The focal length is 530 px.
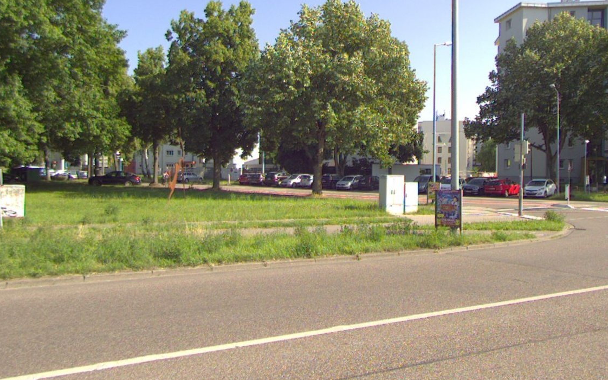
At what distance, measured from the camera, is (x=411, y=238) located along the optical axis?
11718mm

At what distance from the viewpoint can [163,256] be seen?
862 centimetres

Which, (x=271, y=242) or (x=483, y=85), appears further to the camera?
(x=483, y=85)

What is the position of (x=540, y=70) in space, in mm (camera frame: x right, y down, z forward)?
(22866, -11174, 51531)

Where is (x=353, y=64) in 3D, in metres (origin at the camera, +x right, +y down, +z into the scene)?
(2.55, -6.33, 27.75)

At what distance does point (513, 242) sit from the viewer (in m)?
12.2

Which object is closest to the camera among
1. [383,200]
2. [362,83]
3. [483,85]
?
[383,200]

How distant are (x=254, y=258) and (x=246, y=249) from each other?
0.26 metres

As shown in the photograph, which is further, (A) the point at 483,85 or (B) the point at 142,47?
(A) the point at 483,85

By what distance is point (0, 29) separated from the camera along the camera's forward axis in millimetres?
30317

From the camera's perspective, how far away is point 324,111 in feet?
95.9

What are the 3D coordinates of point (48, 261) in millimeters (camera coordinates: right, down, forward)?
(-3787, 1014, 7894)

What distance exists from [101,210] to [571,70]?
48.6 meters

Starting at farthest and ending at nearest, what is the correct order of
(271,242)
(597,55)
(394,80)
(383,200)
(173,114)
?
(597,55) > (173,114) > (394,80) > (383,200) > (271,242)

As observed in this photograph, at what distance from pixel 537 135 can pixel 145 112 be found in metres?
52.7

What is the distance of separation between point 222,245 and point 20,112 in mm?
25661

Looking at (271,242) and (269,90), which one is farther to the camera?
(269,90)

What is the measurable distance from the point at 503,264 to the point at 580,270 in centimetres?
118

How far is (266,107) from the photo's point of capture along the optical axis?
29.4 m

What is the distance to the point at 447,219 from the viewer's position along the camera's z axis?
13.4 meters

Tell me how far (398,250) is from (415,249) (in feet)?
1.16

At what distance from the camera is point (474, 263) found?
9.39 metres

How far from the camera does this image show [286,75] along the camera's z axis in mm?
28123
